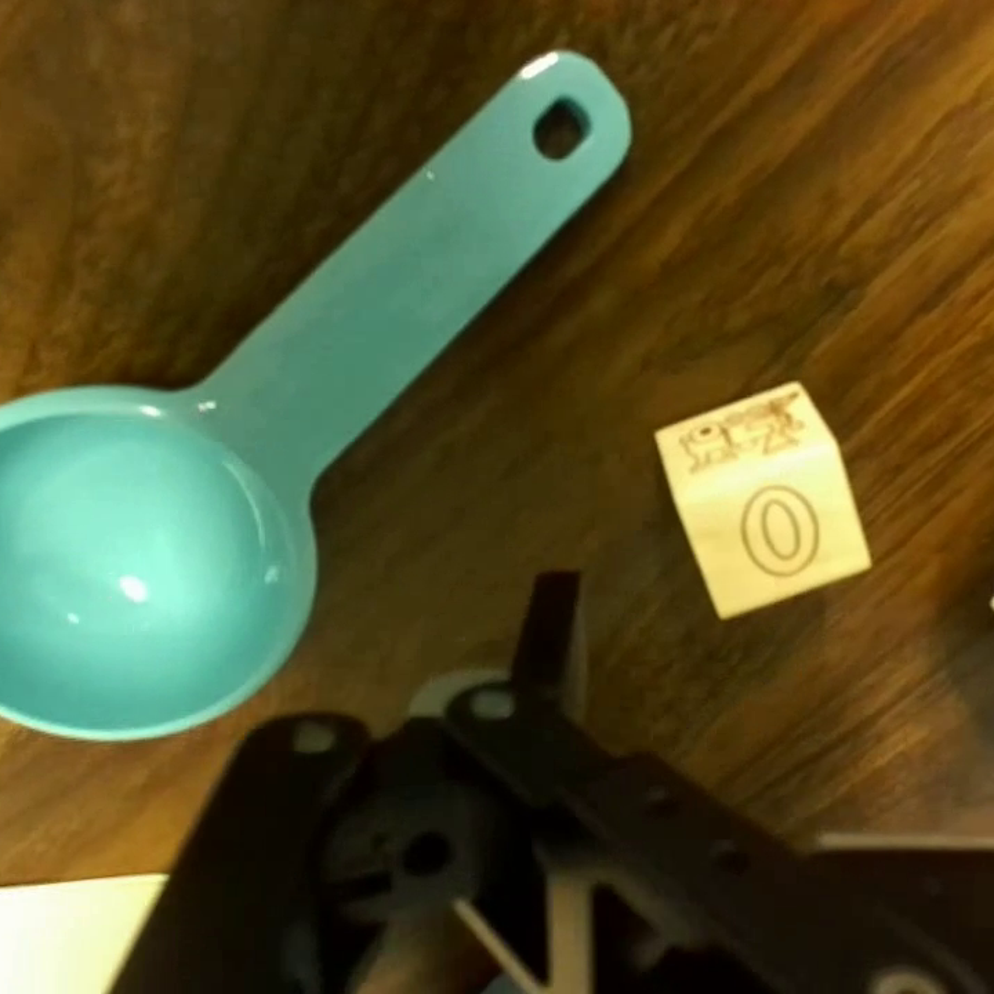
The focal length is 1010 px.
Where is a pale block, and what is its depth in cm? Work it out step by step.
Pixel: (748, 457)
Edges: (732, 404), (797, 593)
Size in pixels = √((797 - 732)² + (593 - 404)²) = 200 px
Physical size ≈ 3.9 cm
Depth = focal length · physical size / size in pixels = 1010 · 3.9 / 200 = 19.7 cm
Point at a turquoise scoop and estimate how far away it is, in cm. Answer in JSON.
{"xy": [98, 547], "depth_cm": 17.8}
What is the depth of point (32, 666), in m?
0.173
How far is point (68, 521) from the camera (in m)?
0.176
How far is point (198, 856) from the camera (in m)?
0.091
